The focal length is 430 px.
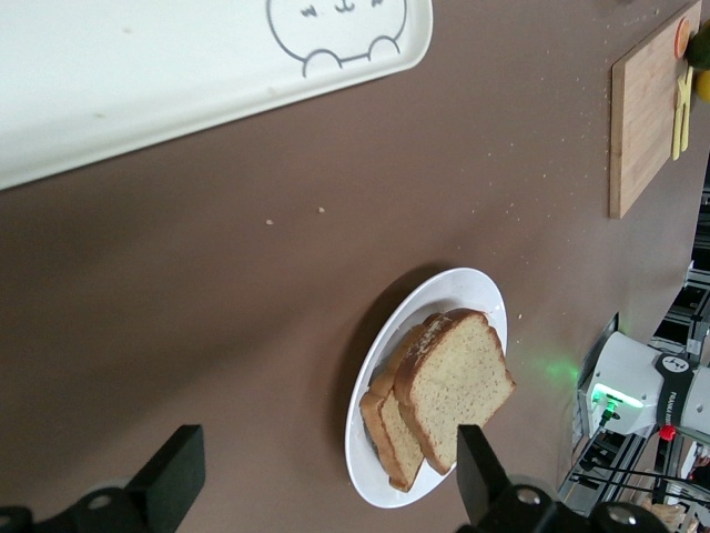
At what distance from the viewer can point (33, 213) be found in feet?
0.610

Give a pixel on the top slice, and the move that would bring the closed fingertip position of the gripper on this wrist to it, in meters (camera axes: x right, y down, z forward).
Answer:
(456, 383), offset (0.092, 0.031, 0.194)

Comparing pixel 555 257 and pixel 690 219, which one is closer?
pixel 555 257

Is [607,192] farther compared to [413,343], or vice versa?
[607,192]

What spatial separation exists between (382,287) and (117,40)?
23.6cm

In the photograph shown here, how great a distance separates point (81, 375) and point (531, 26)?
1.546ft

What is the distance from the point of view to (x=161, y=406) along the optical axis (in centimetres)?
24.4

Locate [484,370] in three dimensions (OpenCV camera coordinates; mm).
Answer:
(110, 87, 376)

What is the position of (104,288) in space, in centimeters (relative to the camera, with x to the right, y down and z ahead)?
(-12.6, 0.8, 21.1)

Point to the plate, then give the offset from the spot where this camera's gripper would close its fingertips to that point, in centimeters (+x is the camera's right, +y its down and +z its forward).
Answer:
(444, 295), offset (8.6, -4.1, 21.8)

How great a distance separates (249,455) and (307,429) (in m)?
0.050

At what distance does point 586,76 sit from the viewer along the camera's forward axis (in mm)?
522

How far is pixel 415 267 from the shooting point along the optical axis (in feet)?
1.230

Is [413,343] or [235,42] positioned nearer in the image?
[235,42]

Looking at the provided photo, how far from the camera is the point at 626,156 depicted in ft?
2.093

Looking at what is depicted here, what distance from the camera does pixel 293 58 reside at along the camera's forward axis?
0.251 metres

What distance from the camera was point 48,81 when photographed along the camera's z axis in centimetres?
17.8

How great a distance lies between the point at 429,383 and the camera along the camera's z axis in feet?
1.099

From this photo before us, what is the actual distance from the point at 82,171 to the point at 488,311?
35.4 cm
